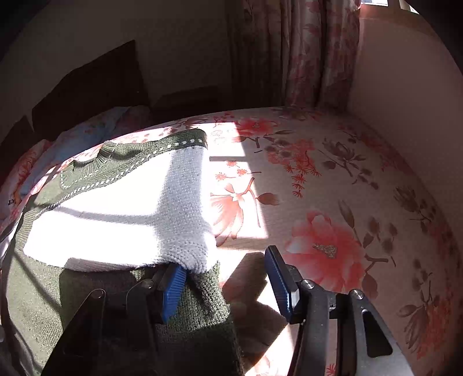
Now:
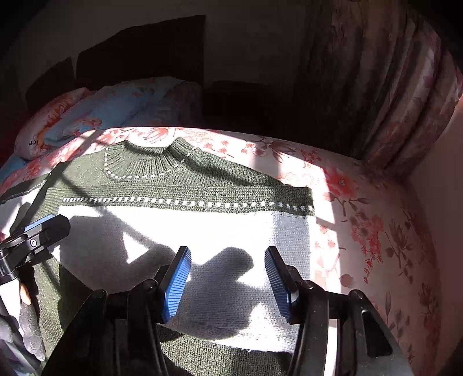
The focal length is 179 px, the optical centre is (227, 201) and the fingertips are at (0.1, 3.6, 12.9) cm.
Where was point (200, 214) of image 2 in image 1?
[116, 182]
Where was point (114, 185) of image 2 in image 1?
[66, 190]
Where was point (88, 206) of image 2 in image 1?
[49, 211]
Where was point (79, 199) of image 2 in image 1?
[44, 209]
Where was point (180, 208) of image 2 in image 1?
[104, 185]
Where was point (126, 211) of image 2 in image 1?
[71, 201]
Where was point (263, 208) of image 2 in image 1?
[154, 155]
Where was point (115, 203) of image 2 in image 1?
[65, 199]
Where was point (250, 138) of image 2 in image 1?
[167, 125]
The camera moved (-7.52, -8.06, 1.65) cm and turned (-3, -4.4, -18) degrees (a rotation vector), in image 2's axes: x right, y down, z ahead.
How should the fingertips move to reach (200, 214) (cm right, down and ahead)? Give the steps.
Match in image 1: (116, 182)
Lens distortion: too large to triangulate
Depth by eye: about 16.5 cm
Right of the camera = (x - centre x) * depth / focal length = (200 - 227) * 16.5 / 179 = -2.5 cm
Down from the camera = (y - centre y) * depth / focal length = (214 - 201) * 16.5 / 179 = 1.2 cm
From the fingertips = (right, down, depth) - fingertips = (-2.5, 1.2, 16.5) - (0.1, 3.6, 12.9) = (-2.6, -2.4, 3.6) cm
Between the fingers? no
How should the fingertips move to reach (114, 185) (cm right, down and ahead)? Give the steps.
Match in image 1: (66, 190)
Lens distortion: too large to triangulate
Depth by eye: about 18.5 cm
Right of the camera: about -13.8 cm
Down from the camera: about -2.0 cm
From the fingertips = (right, down, depth) - fingertips = (-13.8, -2.0, 18.5) - (0.1, 3.6, 12.9) = (-13.9, -5.6, 5.6) cm
Between the fingers? no
